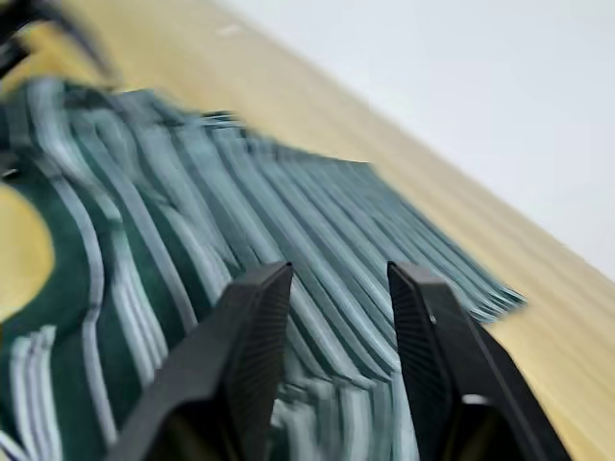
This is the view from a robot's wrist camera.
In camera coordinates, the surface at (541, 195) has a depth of 54.1 cm.
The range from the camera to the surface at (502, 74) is 51.4 cm.
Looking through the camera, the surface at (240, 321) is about 6.4 cm away.
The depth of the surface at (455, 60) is 54.7 cm.
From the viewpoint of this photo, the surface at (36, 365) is 14.6 cm away.
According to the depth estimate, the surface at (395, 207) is 37.8 cm from the camera.
